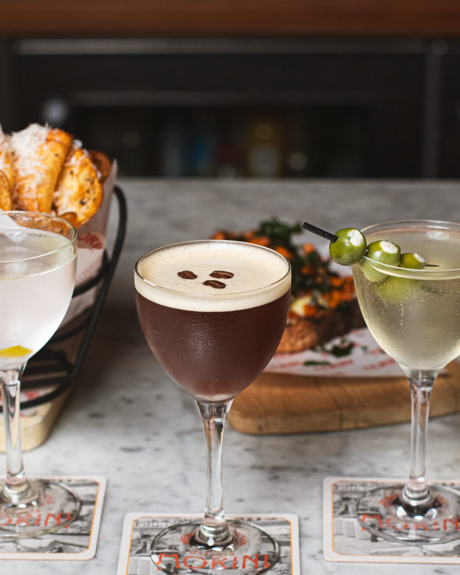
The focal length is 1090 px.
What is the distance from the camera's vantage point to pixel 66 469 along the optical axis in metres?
0.97

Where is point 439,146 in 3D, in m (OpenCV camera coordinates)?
(0.54, -0.37, 2.85)

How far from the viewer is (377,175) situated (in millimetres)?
2882

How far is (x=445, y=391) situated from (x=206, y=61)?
1.90 metres

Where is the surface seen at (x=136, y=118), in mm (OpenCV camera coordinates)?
(-255, -459, 2979)

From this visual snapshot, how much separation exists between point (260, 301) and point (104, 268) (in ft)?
1.27

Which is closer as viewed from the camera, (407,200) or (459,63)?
(407,200)

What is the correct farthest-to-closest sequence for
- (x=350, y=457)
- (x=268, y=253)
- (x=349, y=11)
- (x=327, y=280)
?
1. (x=349, y=11)
2. (x=327, y=280)
3. (x=350, y=457)
4. (x=268, y=253)

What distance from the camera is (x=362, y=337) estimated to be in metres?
1.21

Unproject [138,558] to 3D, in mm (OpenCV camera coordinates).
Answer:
(-70, 207, 831)

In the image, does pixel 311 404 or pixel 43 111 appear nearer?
pixel 311 404

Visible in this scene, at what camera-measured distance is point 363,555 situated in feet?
2.74

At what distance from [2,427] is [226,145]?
2.12 metres

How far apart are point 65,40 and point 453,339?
2174mm

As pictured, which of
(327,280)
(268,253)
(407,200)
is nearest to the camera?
(268,253)

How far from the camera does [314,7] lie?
9.07 feet

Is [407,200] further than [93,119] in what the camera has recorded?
No

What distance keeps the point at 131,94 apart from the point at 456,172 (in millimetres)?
867

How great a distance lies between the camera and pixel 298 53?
2793 mm

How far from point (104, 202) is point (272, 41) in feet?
6.01

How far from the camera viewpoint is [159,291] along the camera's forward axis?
76 centimetres

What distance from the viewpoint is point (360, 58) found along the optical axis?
9.15 ft

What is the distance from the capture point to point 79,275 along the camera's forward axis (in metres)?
1.05
